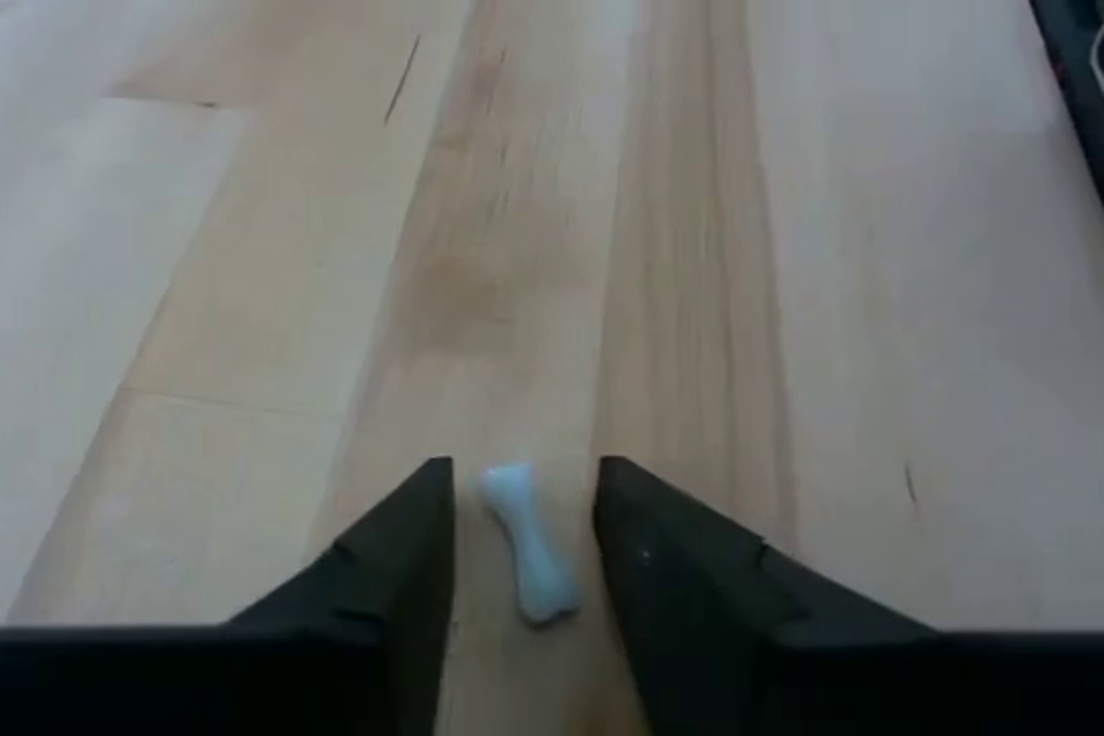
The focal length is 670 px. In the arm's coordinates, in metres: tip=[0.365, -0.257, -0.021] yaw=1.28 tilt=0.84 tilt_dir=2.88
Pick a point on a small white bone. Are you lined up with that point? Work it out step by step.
Small white bone: at (530, 553)
Where the gripper would land if it went straight down: (530, 490)
Offset right in the image ≈ -0.001 m
Offset up in the image ≈ -0.014 m
Image right, in the arm's axes = (cos(yaw), sin(yaw)) = (cos(1.28), sin(1.28)) = (0.287, 0.958)
Image up, in the arm's axes = (-sin(yaw), cos(yaw)) = (-0.958, 0.287)
Move = offset right × image right + offset up × image up = -0.001 × (0.287, 0.958) + (-0.014) × (-0.958, 0.287) = (0.013, -0.005) m
Goal = tip + move = (0.365, -0.257) + (0.013, -0.005) = (0.378, -0.262) m
Length of the move = √(0.013² + (-0.005)²) = 0.014 m
Lined up (within 0.02 m)? 0.014 < 0.02, so yes
